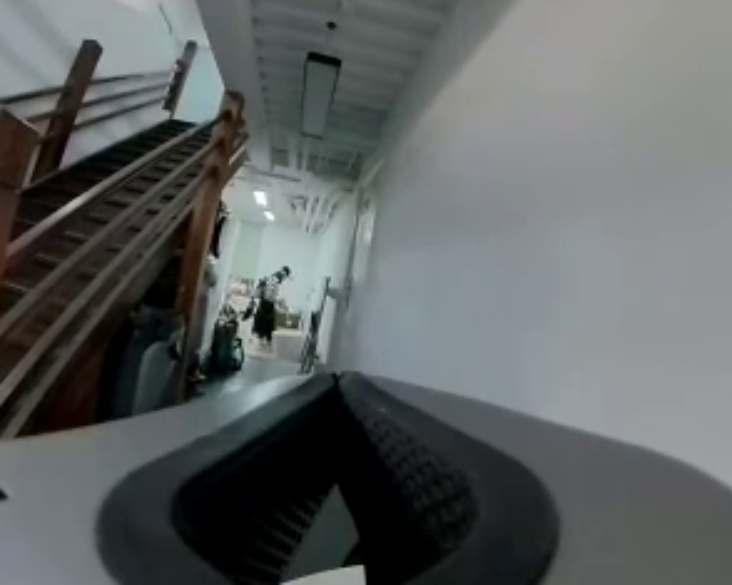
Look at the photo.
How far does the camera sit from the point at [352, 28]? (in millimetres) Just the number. 1825
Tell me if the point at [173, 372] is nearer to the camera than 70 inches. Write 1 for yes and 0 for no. 0
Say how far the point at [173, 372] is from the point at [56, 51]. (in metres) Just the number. 2.539
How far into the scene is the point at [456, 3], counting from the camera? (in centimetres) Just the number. 148.0
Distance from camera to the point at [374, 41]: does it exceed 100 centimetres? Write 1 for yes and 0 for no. 1
